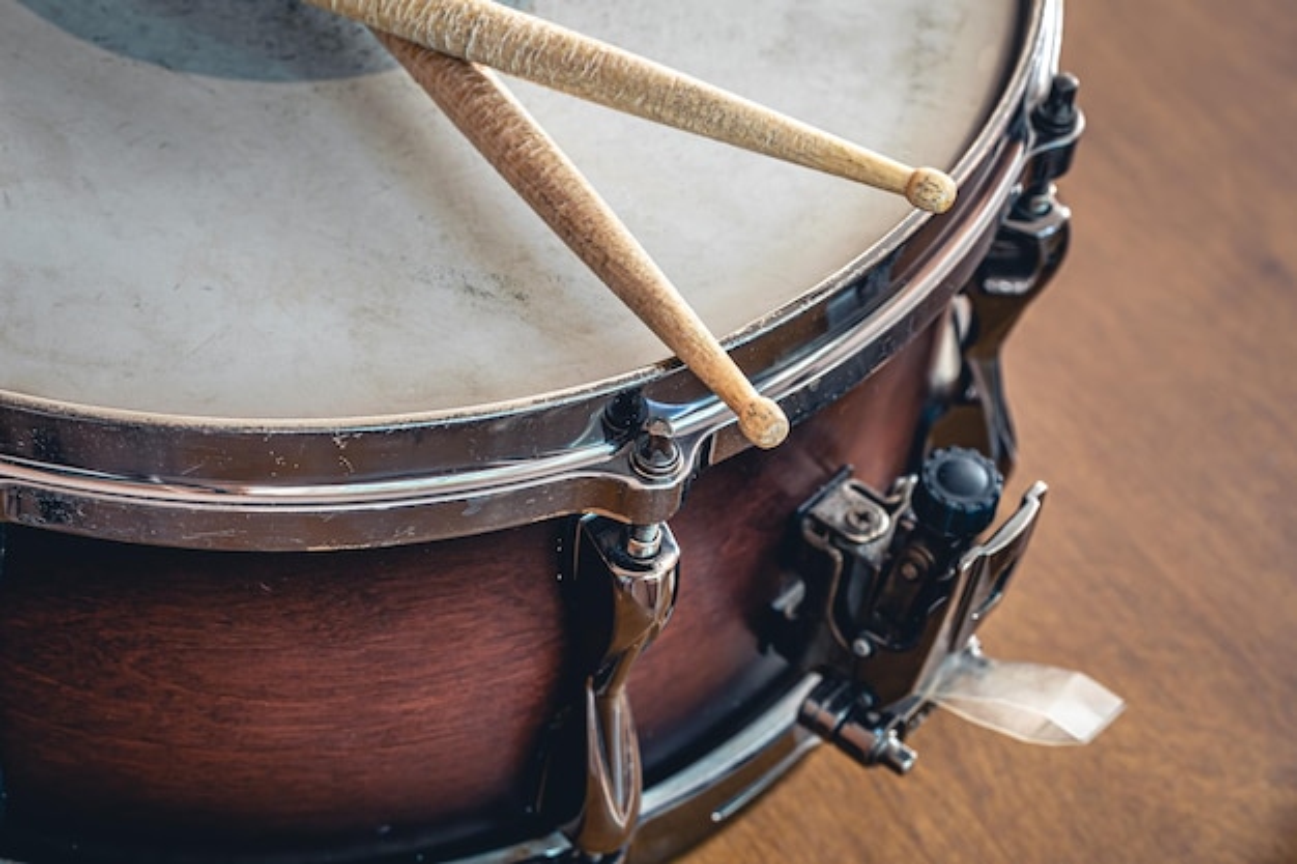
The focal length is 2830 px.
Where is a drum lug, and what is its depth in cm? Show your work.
Location: (1007, 286)
Edge pixels: (962, 444), (1070, 75)
Size in pixels = √((1070 − 962)² + (444 − 75)²) = 384 px
True size ≈ 11.7 cm
Depth = focal length × true size ÷ size in pixels = 2830 × 11.7 ÷ 384 = 86.2 cm
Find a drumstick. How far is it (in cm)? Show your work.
Location: (583, 224)
Edge pixels: (384, 34), (782, 440)
Size in pixels = √((782 − 384)² + (440 − 34)²) = 569 px
True size ≈ 14.3 cm
Depth = focal length × true size ÷ size in pixels = 2830 × 14.3 ÷ 569 = 71.1 cm
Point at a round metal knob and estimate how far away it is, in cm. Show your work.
Location: (958, 492)
Edge pixels: (929, 529), (985, 456)
Size in pixels = √((985 − 929)² + (529 − 456)²) = 92 px
True size ≈ 2.6 cm
Depth = focal length × true size ÷ size in pixels = 2830 × 2.6 ÷ 92 = 80.0 cm
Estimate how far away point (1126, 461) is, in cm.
105.0
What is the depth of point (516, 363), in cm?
71.6
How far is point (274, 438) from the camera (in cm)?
68.7
